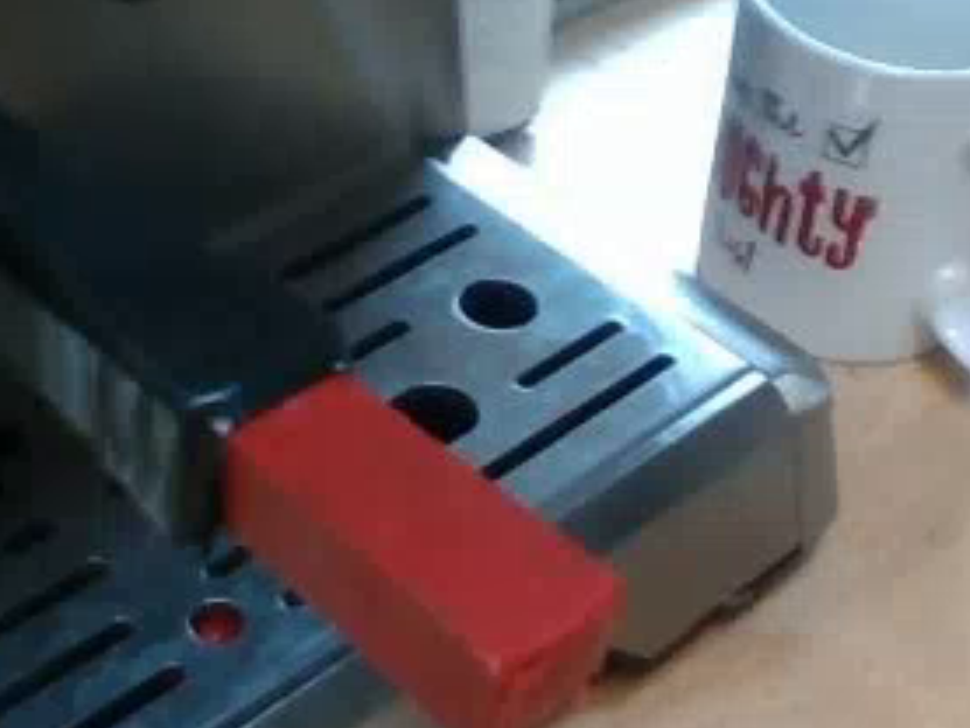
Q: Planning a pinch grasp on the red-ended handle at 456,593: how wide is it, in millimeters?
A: roughly 23 mm
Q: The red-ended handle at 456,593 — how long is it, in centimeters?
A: About 4.9 cm.
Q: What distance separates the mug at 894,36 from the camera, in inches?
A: Its depth is about 23.3 in.
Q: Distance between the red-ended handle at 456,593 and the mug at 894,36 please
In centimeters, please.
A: My estimate is 39.4 cm.
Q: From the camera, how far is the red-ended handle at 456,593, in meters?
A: Maybe 0.228 m.
